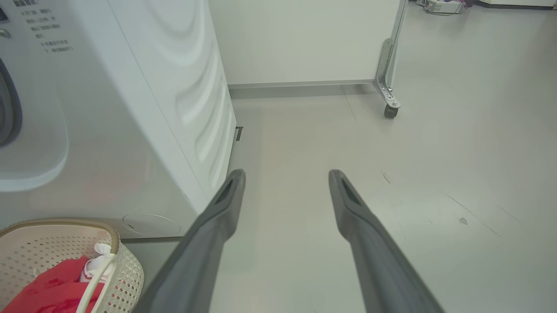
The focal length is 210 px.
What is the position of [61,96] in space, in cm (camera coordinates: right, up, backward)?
(-23.4, 6.7, -21.9)

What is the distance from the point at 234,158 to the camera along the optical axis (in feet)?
2.254

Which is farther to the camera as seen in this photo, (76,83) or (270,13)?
(270,13)

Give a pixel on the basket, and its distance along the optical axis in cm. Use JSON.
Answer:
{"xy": [126, 270], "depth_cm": 36.7}

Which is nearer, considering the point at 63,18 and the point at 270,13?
the point at 63,18

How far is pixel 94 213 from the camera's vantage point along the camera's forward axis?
0.385 meters

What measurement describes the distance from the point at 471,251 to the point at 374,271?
579mm

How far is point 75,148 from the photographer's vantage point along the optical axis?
27.1 cm

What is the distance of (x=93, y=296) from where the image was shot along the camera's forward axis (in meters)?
0.306

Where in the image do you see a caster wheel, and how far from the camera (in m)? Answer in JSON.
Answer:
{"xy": [390, 110], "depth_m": 0.789}

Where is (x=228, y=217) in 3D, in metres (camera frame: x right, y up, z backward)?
(-0.019, -0.022, -0.080)

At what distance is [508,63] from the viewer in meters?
1.117

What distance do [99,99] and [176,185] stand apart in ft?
0.532

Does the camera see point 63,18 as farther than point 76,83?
No

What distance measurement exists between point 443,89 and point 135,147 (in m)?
1.189

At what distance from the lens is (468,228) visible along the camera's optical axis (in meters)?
0.487

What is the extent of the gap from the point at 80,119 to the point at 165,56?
0.140 m

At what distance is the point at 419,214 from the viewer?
1.712 feet

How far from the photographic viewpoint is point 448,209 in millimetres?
526
